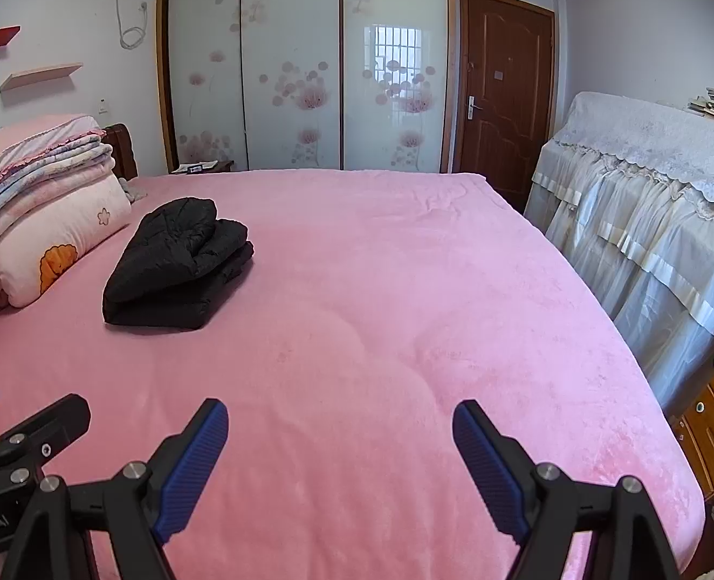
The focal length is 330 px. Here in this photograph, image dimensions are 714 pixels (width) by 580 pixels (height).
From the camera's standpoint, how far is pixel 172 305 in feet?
1.717

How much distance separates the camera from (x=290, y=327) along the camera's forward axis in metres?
0.548

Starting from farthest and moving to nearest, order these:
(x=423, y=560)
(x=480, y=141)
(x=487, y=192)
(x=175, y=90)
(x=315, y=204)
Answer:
(x=480, y=141), (x=175, y=90), (x=487, y=192), (x=315, y=204), (x=423, y=560)

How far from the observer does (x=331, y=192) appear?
1213mm

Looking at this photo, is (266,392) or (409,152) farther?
(409,152)

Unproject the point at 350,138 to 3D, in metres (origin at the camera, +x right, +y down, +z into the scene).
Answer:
(-0.035, -1.018, 2.057)

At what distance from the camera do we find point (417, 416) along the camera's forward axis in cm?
40.2

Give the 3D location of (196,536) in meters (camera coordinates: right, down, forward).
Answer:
(-0.169, 0.261, 0.249)

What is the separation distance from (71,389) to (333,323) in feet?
1.590

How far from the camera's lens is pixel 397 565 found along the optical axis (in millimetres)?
242

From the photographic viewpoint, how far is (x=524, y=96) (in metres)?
2.228

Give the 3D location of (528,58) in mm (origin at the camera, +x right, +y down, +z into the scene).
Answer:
(1490, -2005, 2034)

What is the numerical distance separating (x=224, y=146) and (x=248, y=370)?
2189 mm

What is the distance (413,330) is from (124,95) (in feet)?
7.419

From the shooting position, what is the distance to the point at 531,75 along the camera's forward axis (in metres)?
2.113

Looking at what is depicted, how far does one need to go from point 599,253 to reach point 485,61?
203.4 cm

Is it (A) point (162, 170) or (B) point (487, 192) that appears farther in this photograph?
(A) point (162, 170)

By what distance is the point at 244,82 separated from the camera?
1.860m

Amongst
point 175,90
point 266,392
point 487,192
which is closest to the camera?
point 266,392

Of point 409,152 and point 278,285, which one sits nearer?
point 278,285

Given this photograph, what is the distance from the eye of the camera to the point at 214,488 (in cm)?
30.2

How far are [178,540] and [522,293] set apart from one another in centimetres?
72.0

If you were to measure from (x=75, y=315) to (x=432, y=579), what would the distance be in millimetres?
828
